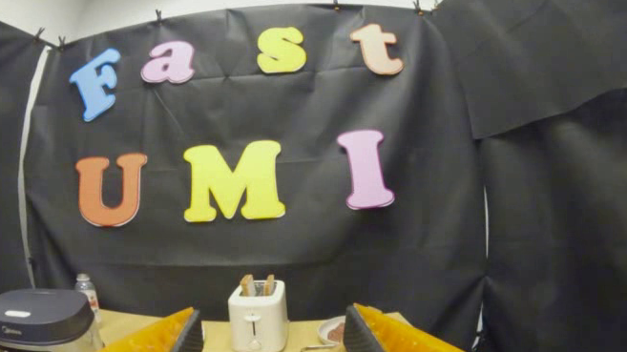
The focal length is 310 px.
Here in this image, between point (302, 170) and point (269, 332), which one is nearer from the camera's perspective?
point (269, 332)

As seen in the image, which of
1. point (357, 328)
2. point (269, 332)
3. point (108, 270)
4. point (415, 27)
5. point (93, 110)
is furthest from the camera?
point (415, 27)

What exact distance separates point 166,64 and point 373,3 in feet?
3.43

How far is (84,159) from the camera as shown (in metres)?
0.97

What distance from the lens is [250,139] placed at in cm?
110.1

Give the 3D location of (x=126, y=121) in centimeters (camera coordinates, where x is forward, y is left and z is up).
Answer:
(103.8, 73.0, 26.0)

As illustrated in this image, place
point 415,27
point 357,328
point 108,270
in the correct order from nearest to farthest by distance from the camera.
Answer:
point 357,328 < point 108,270 < point 415,27

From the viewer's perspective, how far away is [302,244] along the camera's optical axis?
1008 millimetres

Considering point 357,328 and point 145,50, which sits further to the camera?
point 145,50

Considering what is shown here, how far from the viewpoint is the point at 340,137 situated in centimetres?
109.5

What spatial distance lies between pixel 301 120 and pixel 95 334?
1.00 metres

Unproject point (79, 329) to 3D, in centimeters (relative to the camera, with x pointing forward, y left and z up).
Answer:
(36.8, 41.4, -31.8)

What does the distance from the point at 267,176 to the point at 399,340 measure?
0.98 meters

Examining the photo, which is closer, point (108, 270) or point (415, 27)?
point (108, 270)

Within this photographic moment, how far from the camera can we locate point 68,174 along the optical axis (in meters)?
0.95

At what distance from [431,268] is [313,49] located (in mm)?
1080

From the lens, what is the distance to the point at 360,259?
1.01 metres

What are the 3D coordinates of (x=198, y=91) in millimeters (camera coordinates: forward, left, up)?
(1115, 446, 391)

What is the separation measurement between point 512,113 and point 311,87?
776 millimetres

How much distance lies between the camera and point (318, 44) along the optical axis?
1.21m

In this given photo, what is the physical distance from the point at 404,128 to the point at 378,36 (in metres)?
0.51

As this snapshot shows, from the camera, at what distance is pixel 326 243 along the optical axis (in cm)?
101.2

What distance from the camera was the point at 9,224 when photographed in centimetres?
72.4
